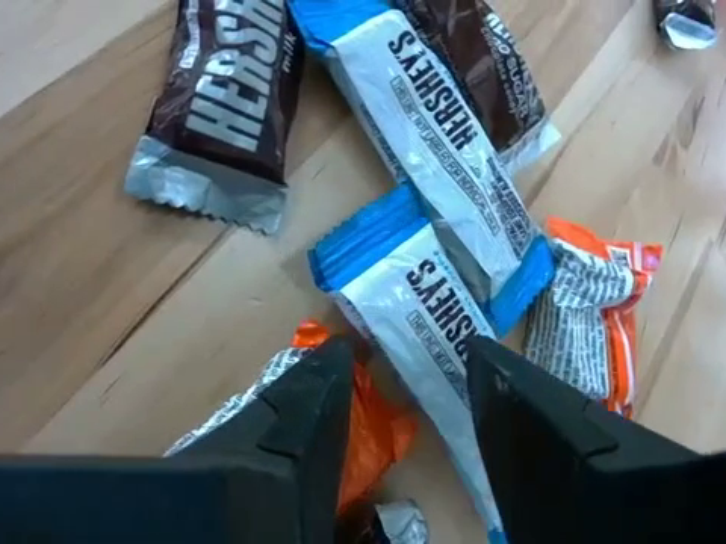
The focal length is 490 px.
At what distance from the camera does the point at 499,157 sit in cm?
12.6

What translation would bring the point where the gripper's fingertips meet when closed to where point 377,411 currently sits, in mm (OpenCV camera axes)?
(-8, 14, 9)

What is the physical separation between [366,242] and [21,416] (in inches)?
2.86

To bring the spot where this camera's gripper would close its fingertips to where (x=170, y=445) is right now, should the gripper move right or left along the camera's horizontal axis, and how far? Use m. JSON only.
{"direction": "left", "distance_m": 0.051}

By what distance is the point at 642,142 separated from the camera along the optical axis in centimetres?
17.9

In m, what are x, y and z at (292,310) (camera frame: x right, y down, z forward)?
(-0.016, 0.009, 0.113)

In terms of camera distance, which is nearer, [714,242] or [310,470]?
[310,470]

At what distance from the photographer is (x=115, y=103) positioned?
0.326 feet

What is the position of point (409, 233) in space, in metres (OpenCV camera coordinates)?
(0.010, -0.009, 0.108)

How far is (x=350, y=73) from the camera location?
0.10 metres

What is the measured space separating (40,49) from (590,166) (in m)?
0.16

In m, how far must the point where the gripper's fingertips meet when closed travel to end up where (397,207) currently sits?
0.04

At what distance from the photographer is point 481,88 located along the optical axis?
122 mm

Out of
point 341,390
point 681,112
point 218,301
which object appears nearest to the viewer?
point 341,390

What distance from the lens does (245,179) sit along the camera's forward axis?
103 mm

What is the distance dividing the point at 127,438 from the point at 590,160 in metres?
0.16

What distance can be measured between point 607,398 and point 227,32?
0.441ft

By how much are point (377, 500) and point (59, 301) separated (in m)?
0.08

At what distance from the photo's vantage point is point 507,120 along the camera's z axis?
0.13m

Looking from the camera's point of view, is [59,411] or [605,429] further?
[59,411]

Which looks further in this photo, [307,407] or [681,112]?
[681,112]

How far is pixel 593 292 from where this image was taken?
0.14m

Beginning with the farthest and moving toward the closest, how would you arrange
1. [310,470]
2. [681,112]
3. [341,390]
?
[681,112], [341,390], [310,470]

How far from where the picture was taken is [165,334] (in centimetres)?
10.1

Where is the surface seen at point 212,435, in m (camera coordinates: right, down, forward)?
(-0.019, 0.021, 0.063)

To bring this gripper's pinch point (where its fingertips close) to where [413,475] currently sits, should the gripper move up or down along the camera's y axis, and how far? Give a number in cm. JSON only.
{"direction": "down", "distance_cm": 3.2}

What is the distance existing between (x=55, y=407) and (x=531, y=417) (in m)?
0.08
